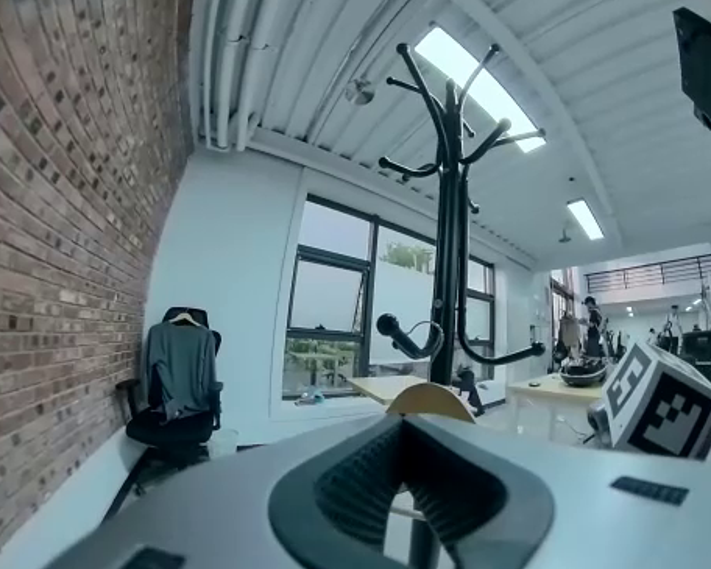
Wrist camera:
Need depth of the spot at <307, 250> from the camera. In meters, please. approx. 2.537 m
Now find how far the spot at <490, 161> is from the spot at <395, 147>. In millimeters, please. approx. 1024 mm
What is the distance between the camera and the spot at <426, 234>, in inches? approx. 131.7 in
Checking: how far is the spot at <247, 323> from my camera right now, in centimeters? approx. 194.9 cm
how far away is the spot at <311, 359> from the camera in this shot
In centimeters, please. approx. 246.9 cm
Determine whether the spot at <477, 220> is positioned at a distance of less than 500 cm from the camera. yes
